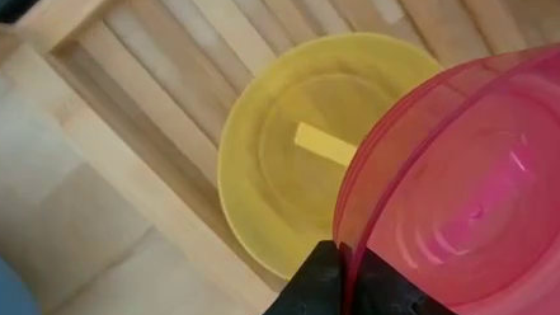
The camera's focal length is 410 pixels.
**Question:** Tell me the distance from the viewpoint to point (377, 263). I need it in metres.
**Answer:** 0.086 metres

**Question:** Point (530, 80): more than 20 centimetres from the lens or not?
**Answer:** no

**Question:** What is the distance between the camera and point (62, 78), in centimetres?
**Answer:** 18.8 centimetres

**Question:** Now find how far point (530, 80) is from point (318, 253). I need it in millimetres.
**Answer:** 80 millimetres

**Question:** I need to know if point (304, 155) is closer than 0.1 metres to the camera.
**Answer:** no

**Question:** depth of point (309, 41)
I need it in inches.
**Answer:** 8.1 inches

